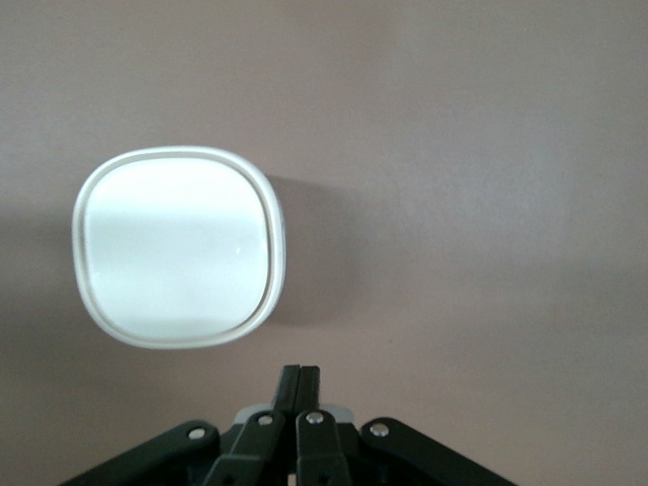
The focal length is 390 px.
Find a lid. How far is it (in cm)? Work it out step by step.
Position in the image: (178, 247)
Opposite edges: (73, 247), (284, 247)
Size in the image = 284 - 73 = 211 px
Real size ≈ 13.0 cm
Depth = focal length × real size / size in the image = 390 × 13.0 / 211 = 24.0 cm
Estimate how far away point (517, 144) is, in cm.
37.6
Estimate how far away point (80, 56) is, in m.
0.348
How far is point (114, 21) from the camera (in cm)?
34.6
